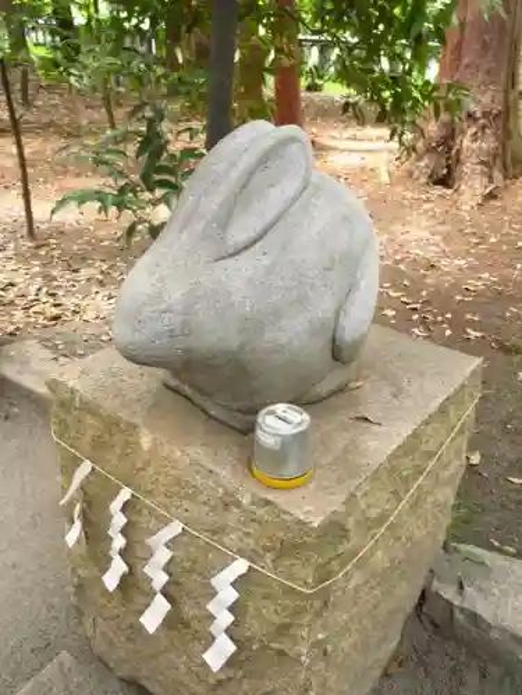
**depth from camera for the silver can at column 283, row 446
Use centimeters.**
123.5 centimeters

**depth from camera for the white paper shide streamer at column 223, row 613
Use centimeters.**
132.3 centimeters

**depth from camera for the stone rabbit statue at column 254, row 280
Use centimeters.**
123.3 centimeters

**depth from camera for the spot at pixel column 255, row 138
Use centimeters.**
125.1 centimeters

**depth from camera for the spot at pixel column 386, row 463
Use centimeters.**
132.7 centimeters

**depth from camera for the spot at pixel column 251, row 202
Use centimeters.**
124.6 centimeters

